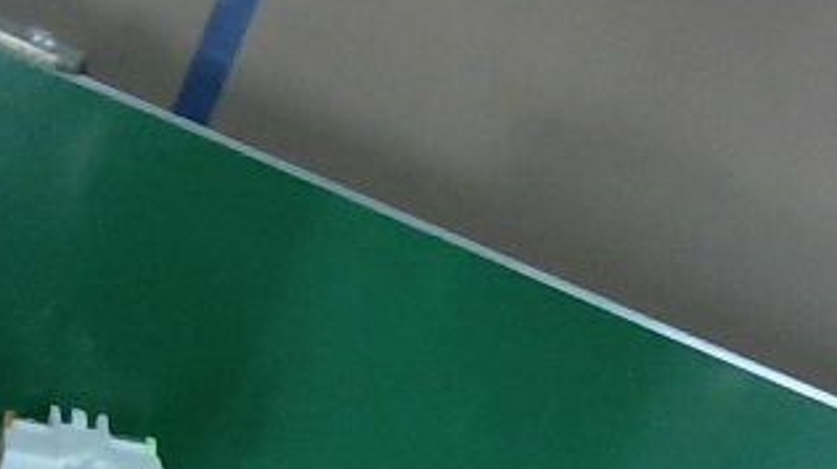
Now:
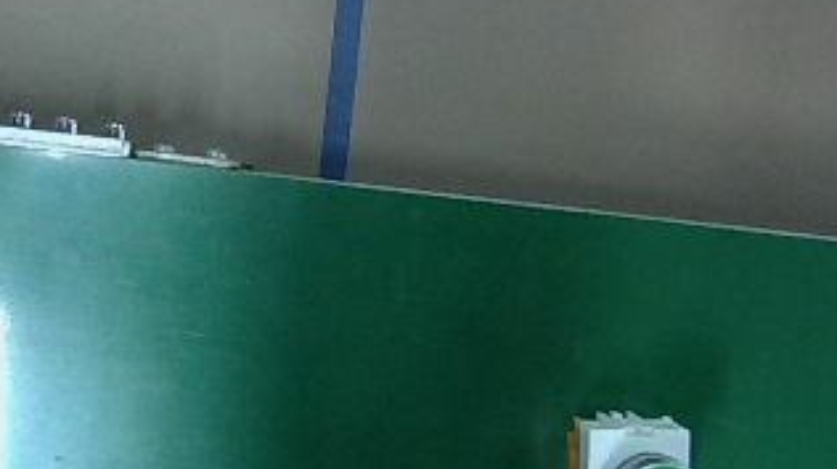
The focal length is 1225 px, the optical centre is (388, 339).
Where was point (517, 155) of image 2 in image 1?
[450, 151]
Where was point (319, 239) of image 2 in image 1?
[163, 215]
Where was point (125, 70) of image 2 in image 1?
out of view
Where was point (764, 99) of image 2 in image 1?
[766, 174]
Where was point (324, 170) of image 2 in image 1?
[186, 94]
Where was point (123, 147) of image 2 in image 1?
out of view
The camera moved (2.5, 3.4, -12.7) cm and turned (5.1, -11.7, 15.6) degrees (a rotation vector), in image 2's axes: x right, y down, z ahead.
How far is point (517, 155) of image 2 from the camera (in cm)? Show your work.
In image 1: (450, 151)
Lens distortion: small
Without the rotation = (450, 151) rotated by (-5.1, 11.7, -15.6) degrees = (662, 213)
Shift in x = 662 − 517 = 145 px
Pixels from centre = 662 − 388 = 274 px
Depth = (focal length × move right − pixels from centre × move ahead) ÷ shift = (1225 × 2.5 − 274 × (-12.7)) ÷ 145 = (3062.5 − (-3479.8)) ÷ 145 = 6542.3 ÷ 145 = 45.1 cm
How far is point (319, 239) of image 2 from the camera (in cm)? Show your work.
In image 1: (163, 215)
Lens distortion: small
Without the rotation = (163, 215) rotated by (-5.1, 11.7, -15.6) degrees = (403, 355)
Shift in y = 355 − 239 = 116 px
Pixels from centre = 355 − 339 = 16 px
Depth = (focal length × move down − pixels from centre × move ahead) ÷ shift = (1225 × 3.4 − 16 × (-12.7)) ÷ 116 = (4165 − (-203.2)) ÷ 116 = 4368.2 ÷ 116 = 37.7 cm
